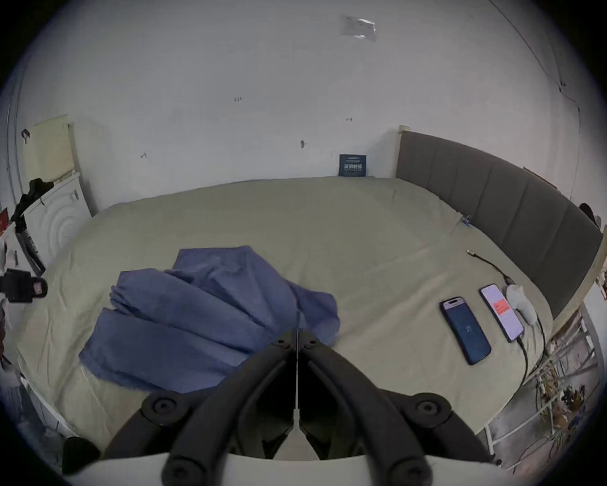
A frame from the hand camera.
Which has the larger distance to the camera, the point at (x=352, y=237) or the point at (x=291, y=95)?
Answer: the point at (x=291, y=95)
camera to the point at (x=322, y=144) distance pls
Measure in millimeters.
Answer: 984 mm
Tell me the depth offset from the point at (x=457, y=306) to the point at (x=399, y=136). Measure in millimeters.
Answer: 649 mm
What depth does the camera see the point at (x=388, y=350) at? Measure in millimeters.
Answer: 251 mm
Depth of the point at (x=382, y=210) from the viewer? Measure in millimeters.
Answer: 630 mm
